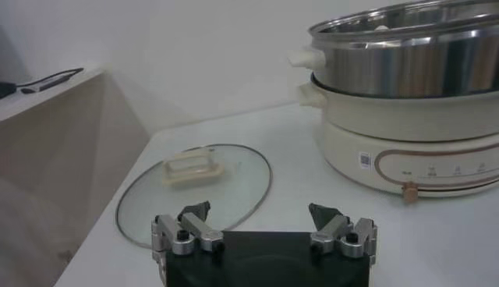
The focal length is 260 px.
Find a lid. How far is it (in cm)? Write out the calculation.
Location: (217, 173)
Opposite edges: (116, 210), (271, 174)
Size in pixels = sqrt((271 - 116)^2 + (210 - 174)^2) = 159 px
Real size: about 28.2 cm
Distance = focal length * real size / size in pixels = 260 * 28.2 / 159 = 46.1 cm
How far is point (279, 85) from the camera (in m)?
0.711
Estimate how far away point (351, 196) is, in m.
0.375
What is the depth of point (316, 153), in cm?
49.3
